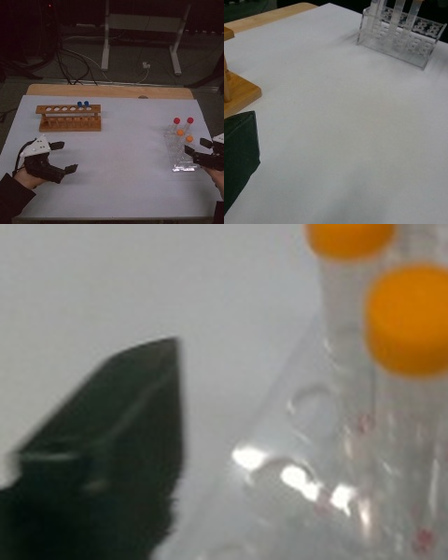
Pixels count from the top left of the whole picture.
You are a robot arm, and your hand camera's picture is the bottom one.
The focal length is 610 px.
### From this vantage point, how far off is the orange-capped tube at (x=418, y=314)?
10.6 centimetres or so.

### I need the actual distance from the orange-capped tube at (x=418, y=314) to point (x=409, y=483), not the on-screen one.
The distance is about 5.0 centimetres.

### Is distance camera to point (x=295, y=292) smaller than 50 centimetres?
yes

